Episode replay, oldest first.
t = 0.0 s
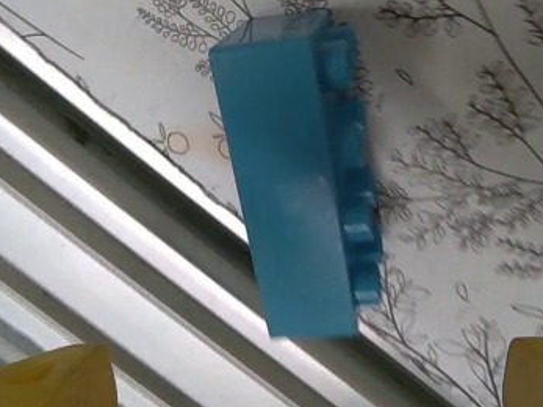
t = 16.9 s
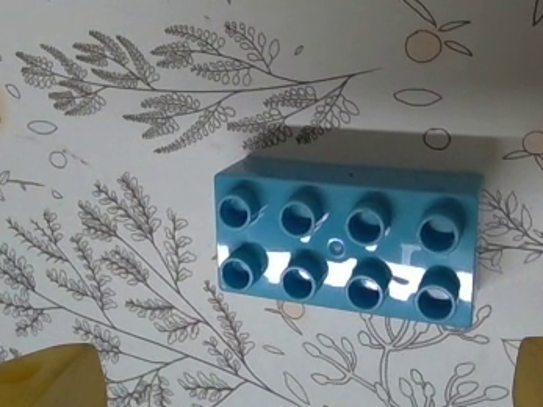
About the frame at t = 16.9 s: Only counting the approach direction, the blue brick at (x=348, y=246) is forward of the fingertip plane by 4.9cm.
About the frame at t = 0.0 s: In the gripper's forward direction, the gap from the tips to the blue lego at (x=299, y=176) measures 3.2cm.
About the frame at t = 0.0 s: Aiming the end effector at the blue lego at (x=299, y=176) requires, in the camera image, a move up.
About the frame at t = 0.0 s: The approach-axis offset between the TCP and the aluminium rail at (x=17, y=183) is 7.5cm.
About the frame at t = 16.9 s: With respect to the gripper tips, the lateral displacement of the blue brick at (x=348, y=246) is 1.0cm right.
